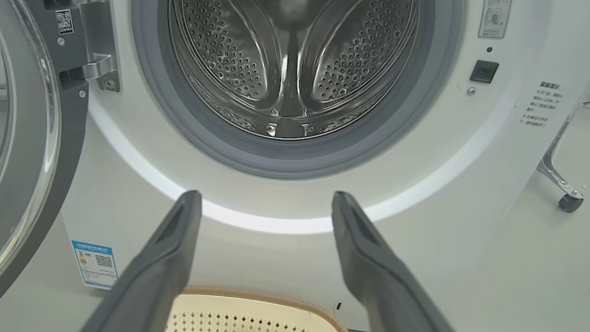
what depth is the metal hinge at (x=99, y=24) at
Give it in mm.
I'd say 309 millimetres.
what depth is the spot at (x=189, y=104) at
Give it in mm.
I'd say 372 millimetres.
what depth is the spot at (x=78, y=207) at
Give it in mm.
I'd say 436 millimetres.
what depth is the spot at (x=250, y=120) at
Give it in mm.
I'd say 398 millimetres.
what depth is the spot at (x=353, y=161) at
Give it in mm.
I'd say 403 millimetres.
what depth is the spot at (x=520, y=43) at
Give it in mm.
I'd say 322 millimetres.
